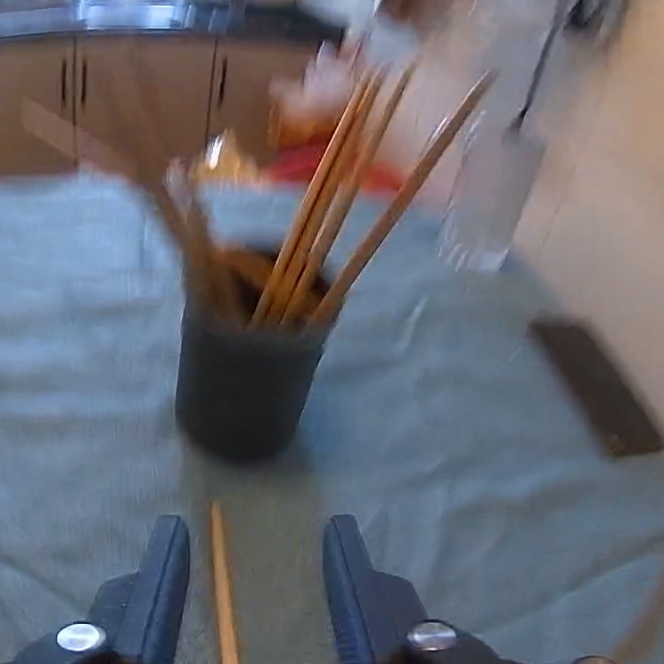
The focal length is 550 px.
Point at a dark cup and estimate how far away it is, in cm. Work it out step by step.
Position in the image: (244, 381)
Edges: (178, 372), (305, 399)
Size in pixels = sqrt((305 - 178)**2 + (399 - 372)**2) = 130 px
Physical size ~ 6.8 cm
Distance from the camera = focal length * physical size / size in pixels = 550 * 6.8 / 130 = 28.8 cm
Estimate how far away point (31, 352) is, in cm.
35.1
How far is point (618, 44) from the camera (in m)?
0.46
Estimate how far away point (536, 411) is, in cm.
38.8
